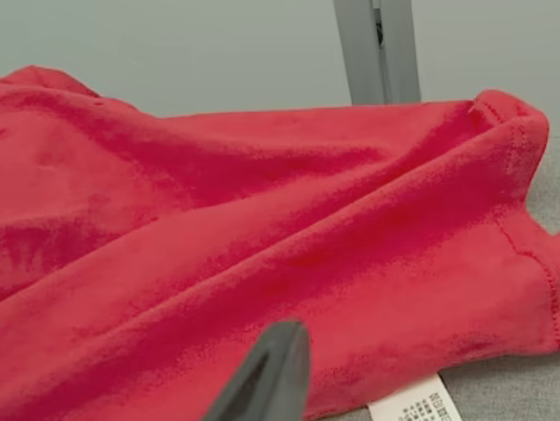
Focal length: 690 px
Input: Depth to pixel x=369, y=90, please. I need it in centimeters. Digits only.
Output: 74.8
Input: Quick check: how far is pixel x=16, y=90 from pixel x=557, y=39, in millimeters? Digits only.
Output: 494
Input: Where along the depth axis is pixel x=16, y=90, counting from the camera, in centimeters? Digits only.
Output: 39.2
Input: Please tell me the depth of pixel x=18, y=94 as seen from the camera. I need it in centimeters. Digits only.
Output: 39.0
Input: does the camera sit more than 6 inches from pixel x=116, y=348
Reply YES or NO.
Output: YES
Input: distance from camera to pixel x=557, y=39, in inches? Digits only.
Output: 25.8
